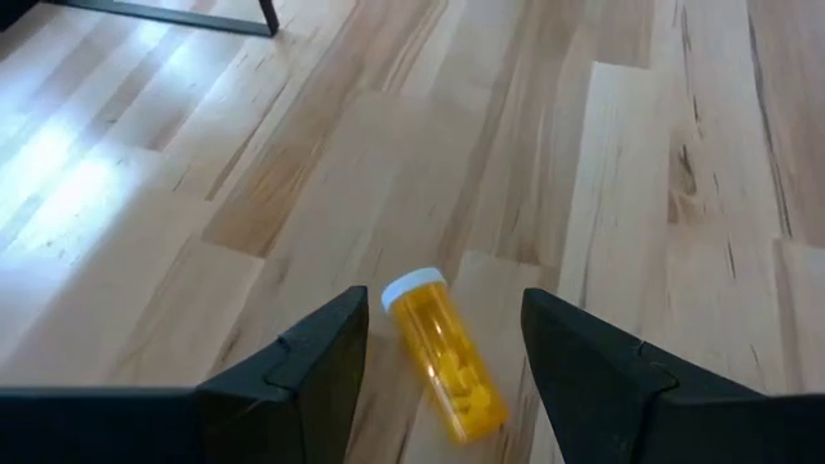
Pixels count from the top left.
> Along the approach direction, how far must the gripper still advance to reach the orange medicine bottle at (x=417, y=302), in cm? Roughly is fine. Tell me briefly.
Around 5 cm forward.
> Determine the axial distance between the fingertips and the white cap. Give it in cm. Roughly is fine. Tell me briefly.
Roughly 5 cm.
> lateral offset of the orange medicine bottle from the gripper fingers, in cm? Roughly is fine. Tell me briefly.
For the orange medicine bottle: 1 cm left.
